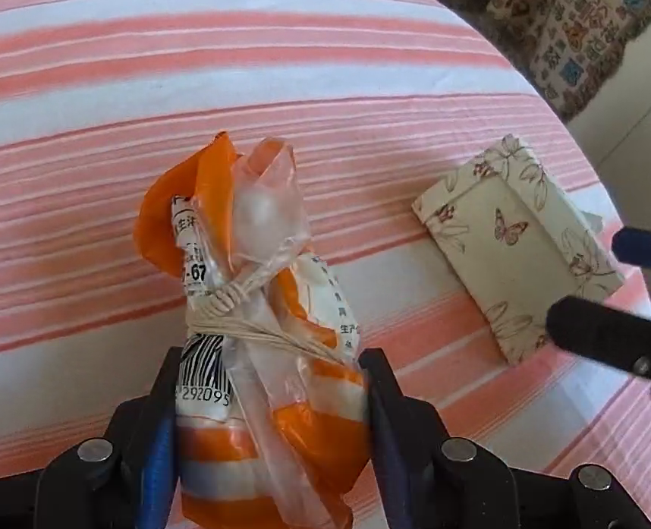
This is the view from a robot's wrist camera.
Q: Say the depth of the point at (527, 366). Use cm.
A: The point at (527, 366) sits about 17.1 centimetres away.
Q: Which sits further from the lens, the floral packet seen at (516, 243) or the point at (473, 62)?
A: The point at (473, 62) sits farther back.
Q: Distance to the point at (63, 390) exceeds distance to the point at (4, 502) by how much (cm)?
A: 4.7 centimetres, approximately.
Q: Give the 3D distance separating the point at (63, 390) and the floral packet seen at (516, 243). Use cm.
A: It comes to 15.6 centimetres.
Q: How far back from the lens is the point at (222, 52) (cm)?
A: 19.6 centimetres from the camera.
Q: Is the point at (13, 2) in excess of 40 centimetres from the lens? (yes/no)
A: No.
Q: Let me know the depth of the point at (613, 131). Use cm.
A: It's about 70.8 centimetres away.
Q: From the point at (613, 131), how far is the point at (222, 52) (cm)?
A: About 78.4 centimetres, straight-line.
